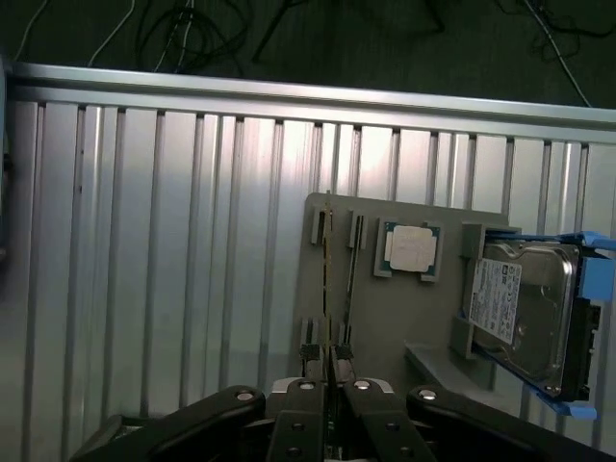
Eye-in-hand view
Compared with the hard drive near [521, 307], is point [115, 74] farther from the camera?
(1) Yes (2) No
(1) Yes
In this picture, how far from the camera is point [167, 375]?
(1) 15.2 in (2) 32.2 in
(1) 15.2 in
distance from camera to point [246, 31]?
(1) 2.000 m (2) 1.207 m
(2) 1.207 m
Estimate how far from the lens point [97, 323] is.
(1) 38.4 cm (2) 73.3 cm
(1) 38.4 cm
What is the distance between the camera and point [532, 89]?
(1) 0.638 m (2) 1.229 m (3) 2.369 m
(2) 1.229 m
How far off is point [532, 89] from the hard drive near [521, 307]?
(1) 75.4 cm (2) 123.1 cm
(2) 123.1 cm
